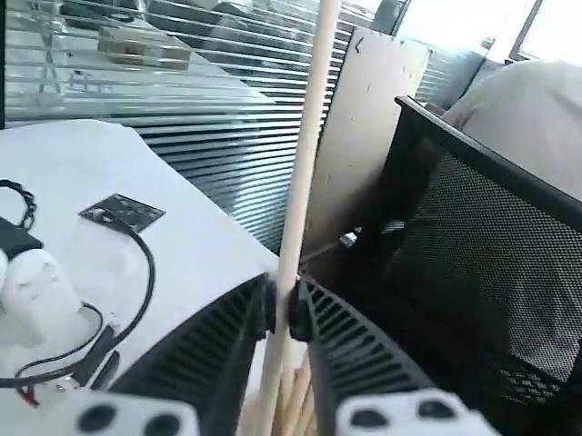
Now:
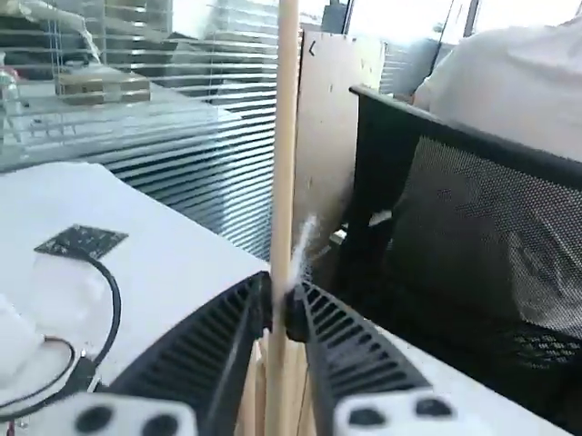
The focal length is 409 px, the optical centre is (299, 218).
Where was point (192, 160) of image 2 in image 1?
[216, 137]
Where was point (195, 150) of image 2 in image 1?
[220, 128]
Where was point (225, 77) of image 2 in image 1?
[263, 60]
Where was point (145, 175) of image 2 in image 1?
[169, 145]
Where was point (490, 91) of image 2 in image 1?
[526, 123]
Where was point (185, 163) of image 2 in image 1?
[208, 138]
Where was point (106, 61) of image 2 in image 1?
[149, 22]
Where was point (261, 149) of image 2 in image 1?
[286, 137]
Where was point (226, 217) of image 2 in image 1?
[240, 198]
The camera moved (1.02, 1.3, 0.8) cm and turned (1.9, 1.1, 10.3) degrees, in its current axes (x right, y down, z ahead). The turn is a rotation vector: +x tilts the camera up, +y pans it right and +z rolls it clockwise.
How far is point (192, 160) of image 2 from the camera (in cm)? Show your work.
Match in image 1: (216, 137)
Lens distortion: small
With the camera's turn undone = (216, 137) rotated by (-1.9, -1.1, -10.3) degrees = (196, 167)
Shift in y = 167 − 160 = 7 px, too small to triangulate
Estimated depth ≈ 94.1 cm
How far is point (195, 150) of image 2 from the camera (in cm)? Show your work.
Match in image 1: (220, 128)
Lens distortion: small
With the camera's turn undone = (220, 128) rotated by (-1.9, -1.1, -10.3) degrees = (199, 158)
Shift in y = 158 − 150 = 8 px, too small to triangulate
Estimated depth ≈ 94.0 cm
